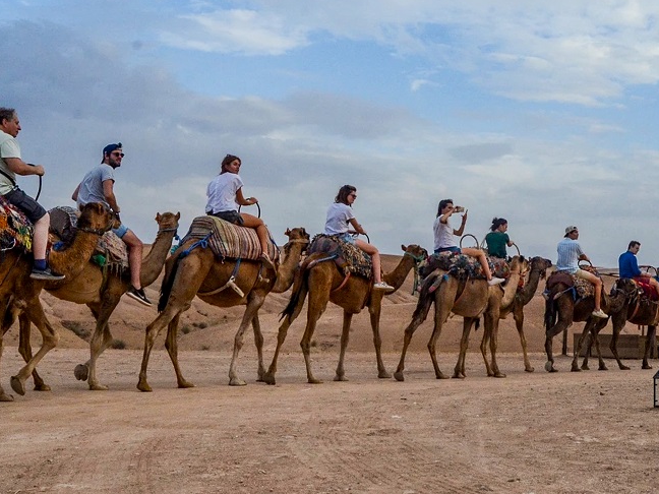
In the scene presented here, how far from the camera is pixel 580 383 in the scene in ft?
59.1

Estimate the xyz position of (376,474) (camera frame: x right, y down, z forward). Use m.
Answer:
(0.40, 1.91, 8.11)

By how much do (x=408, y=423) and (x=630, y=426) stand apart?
2.61 m

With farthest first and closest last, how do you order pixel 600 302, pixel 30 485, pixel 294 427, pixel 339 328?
pixel 339 328, pixel 600 302, pixel 294 427, pixel 30 485

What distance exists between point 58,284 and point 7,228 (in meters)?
2.06

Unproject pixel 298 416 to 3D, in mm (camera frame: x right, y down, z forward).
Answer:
(-366, 2066, 11851)

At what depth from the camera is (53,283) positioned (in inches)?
562

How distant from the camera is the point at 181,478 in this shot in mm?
7951

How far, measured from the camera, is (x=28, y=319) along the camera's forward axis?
15628 millimetres

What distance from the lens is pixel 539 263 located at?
23.0 meters

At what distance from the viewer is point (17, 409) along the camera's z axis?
490 inches

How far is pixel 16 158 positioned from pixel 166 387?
17.6 ft

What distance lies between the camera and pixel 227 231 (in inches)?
637

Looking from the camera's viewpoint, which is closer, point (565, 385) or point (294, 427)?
point (294, 427)

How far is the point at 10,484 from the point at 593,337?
1924cm

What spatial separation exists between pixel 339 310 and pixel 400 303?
5149mm

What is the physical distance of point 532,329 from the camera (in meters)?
40.4

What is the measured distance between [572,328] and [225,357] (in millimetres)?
21722

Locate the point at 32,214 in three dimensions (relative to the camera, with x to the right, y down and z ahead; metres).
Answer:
(-3.85, -0.42, 12.90)

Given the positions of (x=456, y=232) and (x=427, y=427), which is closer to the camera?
(x=427, y=427)

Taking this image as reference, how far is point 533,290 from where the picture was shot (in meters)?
23.3

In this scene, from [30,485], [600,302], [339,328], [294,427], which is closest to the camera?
[30,485]

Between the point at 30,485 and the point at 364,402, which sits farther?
the point at 364,402
